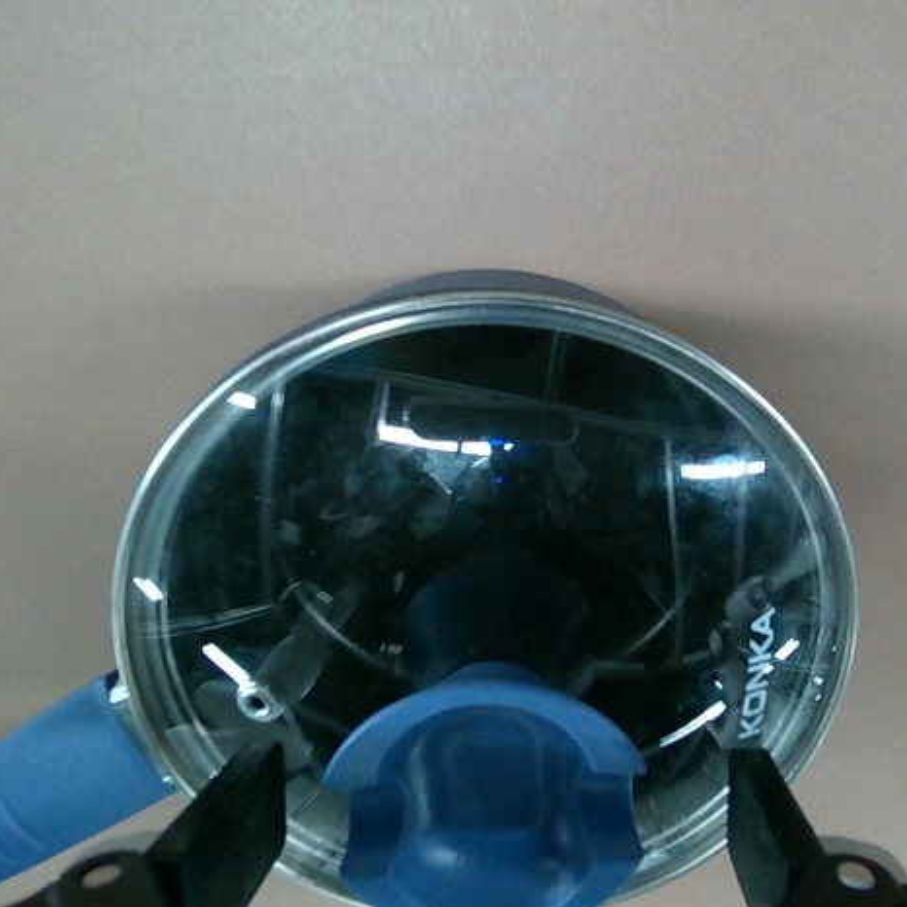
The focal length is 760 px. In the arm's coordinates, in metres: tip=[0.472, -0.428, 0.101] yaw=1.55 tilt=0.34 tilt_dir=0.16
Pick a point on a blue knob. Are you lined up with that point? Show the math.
Blue knob: pixel (483, 781)
Going straight down, the gripper lands at: (509, 760)
Offset right in the picture: about -0.004 m
Offset up in the picture: about 0.015 m, ignoring height (the point only appears below the landing spot because of the viewpoint)
Picture right, in the arm's axes = (cos(yaw), sin(yaw)) = (cos(1.55), sin(1.55)) = (0.021, 1.000)
Picture up, in the arm's axes = (-sin(yaw), cos(yaw)) = (-1.000, 0.021)
Move = offset right * picture right + offset up * picture up = -0.004 * (0.021, 1.000) + 0.015 * (-1.000, 0.021) = (-0.015, -0.004) m
Target = tip + move = (0.472, -0.428) + (-0.015, -0.004) = (0.457, -0.432) m
Length of the move = sqrt((-0.015)^2 + (-0.004)^2) = 0.016 m
Lined up (within 0.02 m)? 0.016 < 0.02, so yes
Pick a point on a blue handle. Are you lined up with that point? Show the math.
Blue handle: pixel (26, 781)
Going straight down, the gripper lands at: (509, 760)
Offset right in the picture: about -0.123 m
Offset up in the picture: about -0.021 m
Picture right, in the arm's axes = (cos(yaw), sin(yaw)) = (cos(1.55), sin(1.55)) = (0.021, 1.000)
Picture up, in the arm's axes = (-sin(yaw), cos(yaw)) = (-1.000, 0.021)
Move = offset right * picture right + offset up * picture up = -0.123 * (0.021, 1.000) + (-0.021) * (-1.000, 0.021) = (0.018, -0.123) m
Target = tip + move = (0.472, -0.428) + (0.018, -0.123) = (0.490, -0.551) m
Length of the move = sqrt(0.018^2 + (-0.123)^2) = 0.124 m
Lined up (within 0.02 m)? 0.124 >= 0.02, so no
